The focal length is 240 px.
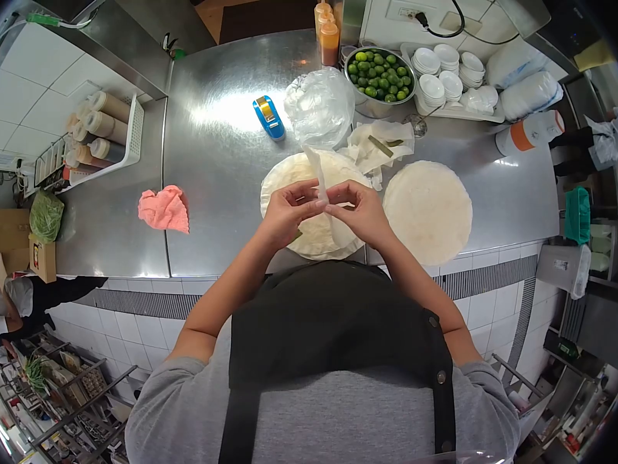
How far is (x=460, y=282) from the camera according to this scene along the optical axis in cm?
167.5

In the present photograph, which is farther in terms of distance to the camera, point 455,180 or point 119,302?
point 119,302

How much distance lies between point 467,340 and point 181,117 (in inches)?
34.78

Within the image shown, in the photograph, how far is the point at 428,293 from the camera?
0.345 m

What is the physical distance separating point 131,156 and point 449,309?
854 millimetres

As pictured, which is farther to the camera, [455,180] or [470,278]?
[470,278]

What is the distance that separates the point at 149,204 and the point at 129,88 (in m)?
0.372

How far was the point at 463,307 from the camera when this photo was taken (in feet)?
4.950

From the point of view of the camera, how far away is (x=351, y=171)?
56.6 cm

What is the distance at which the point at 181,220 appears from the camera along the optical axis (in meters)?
0.592

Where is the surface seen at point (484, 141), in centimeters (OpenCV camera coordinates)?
(55.9, -28.1, 55.8)

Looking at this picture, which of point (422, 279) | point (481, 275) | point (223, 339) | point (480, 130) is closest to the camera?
point (223, 339)

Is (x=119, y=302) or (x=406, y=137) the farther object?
(x=119, y=302)

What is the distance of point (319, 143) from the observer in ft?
1.864

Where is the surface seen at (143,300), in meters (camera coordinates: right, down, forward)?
(-1.358, 0.564, 1.550)

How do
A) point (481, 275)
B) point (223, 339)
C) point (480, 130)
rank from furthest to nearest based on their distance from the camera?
point (481, 275)
point (480, 130)
point (223, 339)

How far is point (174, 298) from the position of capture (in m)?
1.538

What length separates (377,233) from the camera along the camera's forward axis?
364 mm

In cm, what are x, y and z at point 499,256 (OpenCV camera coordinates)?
(153.1, 18.9, 144.1)

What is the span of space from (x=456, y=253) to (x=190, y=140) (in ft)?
2.609

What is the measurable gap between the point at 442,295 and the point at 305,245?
0.334m

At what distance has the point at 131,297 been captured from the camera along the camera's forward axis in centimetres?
156.0

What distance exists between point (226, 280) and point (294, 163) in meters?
0.326
